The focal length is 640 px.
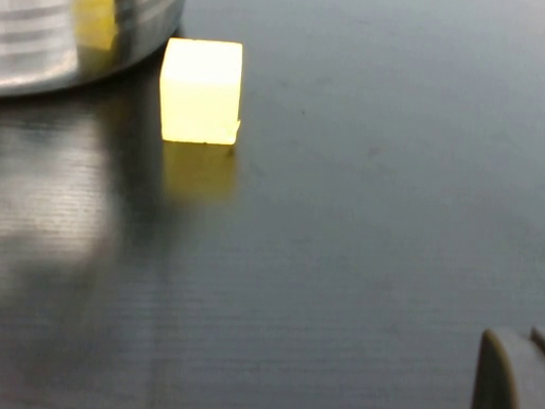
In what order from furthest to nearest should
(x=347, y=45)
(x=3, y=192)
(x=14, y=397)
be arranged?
(x=347, y=45)
(x=3, y=192)
(x=14, y=397)

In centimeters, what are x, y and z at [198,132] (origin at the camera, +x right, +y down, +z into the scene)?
(-3.5, -3.4, 30.0)

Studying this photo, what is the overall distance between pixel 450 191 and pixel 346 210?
1.96 inches

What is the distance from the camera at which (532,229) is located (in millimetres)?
270

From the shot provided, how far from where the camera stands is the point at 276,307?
230mm

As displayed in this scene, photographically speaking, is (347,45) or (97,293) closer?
(97,293)

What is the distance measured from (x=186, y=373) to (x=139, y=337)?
2.2 centimetres

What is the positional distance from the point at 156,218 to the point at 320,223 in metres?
0.07

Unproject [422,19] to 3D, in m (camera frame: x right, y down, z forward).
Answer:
(0.094, -0.116, 0.406)

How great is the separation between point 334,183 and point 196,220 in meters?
0.06

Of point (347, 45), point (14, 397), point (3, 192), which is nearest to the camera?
point (14, 397)

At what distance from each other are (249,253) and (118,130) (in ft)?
0.32

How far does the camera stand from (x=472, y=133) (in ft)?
1.04

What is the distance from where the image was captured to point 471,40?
38.9 cm

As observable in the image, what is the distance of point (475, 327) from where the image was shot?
9.08 inches

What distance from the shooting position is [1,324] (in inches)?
8.56

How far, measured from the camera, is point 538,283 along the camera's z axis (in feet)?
0.82

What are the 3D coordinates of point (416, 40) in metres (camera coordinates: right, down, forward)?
(0.085, -0.097, 0.383)

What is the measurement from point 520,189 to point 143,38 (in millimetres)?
200

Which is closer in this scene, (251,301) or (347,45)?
(251,301)

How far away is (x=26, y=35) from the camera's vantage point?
28.9 cm

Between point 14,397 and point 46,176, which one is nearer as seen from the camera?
point 14,397

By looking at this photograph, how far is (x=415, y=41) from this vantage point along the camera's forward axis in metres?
0.38
